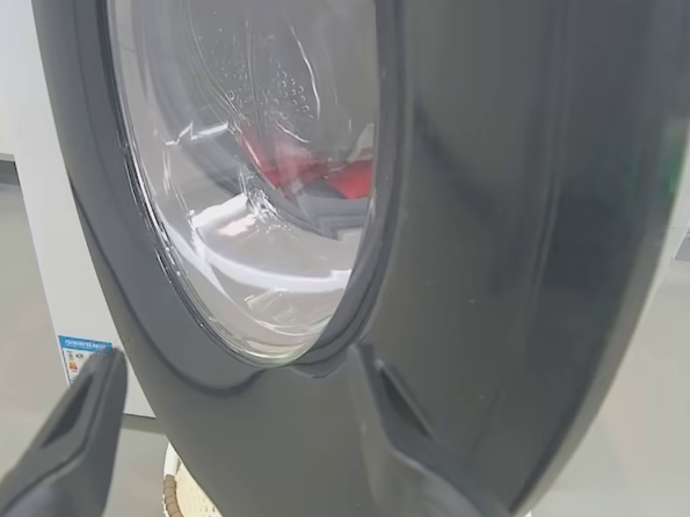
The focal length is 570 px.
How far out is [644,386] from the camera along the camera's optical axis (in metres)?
0.91

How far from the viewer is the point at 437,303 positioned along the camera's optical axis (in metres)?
0.16

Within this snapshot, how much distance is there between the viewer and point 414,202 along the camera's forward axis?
0.15 metres

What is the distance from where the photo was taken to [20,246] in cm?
101.1

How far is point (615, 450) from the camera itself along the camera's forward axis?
786mm

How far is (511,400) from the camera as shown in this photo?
0.477ft

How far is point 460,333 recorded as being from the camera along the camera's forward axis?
0.15m

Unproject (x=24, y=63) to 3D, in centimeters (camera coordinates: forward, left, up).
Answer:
(45.1, 26.9, 16.8)

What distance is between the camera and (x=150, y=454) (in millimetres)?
641

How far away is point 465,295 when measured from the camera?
0.15 metres
